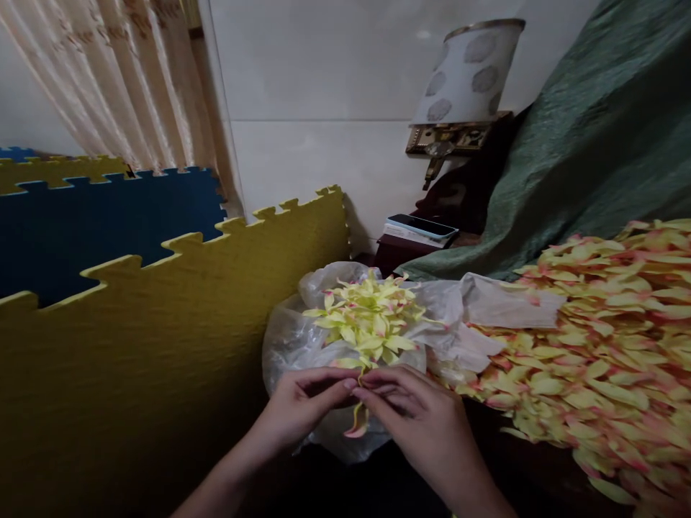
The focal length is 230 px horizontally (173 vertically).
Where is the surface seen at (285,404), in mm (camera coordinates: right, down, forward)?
(-60, 194, 216)

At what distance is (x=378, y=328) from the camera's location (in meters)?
0.359

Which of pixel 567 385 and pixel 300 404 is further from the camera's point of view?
pixel 567 385

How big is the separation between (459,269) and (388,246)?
169mm

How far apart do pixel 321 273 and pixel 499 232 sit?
13.32 inches

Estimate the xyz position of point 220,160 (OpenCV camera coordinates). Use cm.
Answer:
(-47.5, -49.9, 79.9)

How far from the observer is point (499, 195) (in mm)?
446

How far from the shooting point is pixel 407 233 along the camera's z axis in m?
0.583

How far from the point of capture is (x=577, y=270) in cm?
36.7

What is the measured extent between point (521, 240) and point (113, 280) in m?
0.638

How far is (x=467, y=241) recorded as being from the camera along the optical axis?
1.838ft

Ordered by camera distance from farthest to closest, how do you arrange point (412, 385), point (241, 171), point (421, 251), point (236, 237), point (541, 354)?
point (241, 171)
point (421, 251)
point (541, 354)
point (236, 237)
point (412, 385)

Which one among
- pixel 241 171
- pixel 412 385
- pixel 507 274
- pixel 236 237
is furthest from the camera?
pixel 241 171

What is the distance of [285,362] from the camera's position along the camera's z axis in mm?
335

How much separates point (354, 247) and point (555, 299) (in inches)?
21.31

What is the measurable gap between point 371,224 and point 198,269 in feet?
1.848

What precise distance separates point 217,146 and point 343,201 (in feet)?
1.804

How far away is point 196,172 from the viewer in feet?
2.424

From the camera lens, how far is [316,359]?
0.350 metres

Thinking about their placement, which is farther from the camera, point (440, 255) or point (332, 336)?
point (440, 255)

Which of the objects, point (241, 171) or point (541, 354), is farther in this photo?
point (241, 171)

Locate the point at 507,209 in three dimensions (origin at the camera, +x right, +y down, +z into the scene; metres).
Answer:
(0.269, -0.112, 0.434)

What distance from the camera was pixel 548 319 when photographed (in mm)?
346
